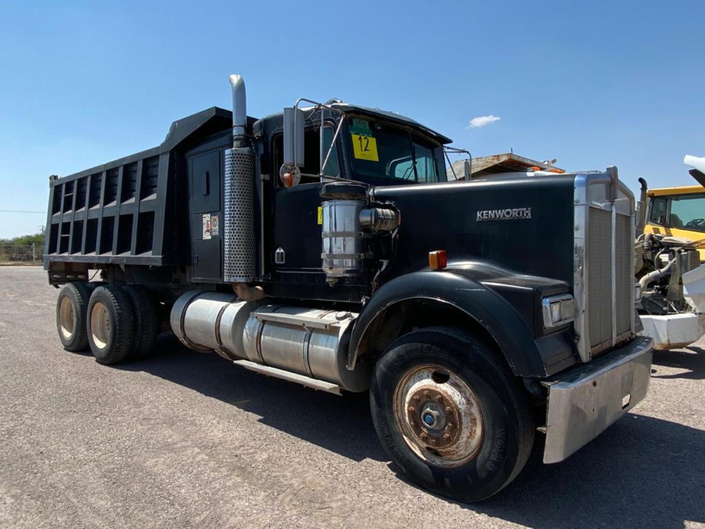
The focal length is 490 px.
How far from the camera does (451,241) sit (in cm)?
361

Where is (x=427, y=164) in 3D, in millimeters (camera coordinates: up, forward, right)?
(1038, 5051, 772)

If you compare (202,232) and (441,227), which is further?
(202,232)

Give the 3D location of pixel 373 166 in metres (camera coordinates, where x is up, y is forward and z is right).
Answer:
(0.88, 4.40, 0.19)

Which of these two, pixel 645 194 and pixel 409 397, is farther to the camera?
pixel 645 194

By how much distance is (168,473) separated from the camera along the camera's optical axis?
343cm

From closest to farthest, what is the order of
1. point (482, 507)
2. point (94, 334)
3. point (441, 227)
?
point (482, 507), point (441, 227), point (94, 334)

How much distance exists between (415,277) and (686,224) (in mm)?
7392

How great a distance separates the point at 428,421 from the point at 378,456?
78 cm

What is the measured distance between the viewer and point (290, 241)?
480cm

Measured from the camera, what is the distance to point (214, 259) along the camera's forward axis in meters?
5.59

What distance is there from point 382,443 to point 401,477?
0.26 meters

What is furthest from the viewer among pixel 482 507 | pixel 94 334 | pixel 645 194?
pixel 94 334

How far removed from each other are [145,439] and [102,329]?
3570 millimetres

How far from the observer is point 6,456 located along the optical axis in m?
3.70

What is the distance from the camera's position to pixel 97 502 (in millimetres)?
3047

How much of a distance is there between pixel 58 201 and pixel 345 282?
6.99m

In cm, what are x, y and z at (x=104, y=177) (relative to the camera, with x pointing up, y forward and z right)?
(129, 727, -369)

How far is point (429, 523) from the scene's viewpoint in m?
2.79

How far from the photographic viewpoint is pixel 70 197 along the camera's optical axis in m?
8.34

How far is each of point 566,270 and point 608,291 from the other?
1.83 ft

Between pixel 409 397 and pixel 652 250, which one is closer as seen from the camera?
pixel 409 397

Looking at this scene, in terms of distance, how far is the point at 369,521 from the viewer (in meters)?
2.82
